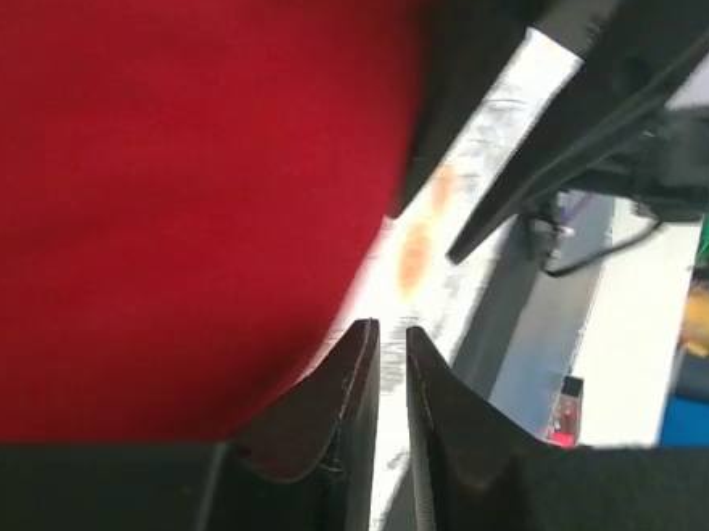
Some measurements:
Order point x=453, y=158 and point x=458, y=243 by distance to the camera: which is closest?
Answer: point x=458, y=243
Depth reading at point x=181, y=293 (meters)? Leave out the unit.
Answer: 0.159
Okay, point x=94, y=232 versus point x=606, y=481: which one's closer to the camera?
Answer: point x=606, y=481
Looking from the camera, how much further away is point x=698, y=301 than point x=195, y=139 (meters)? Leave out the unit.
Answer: 2.650
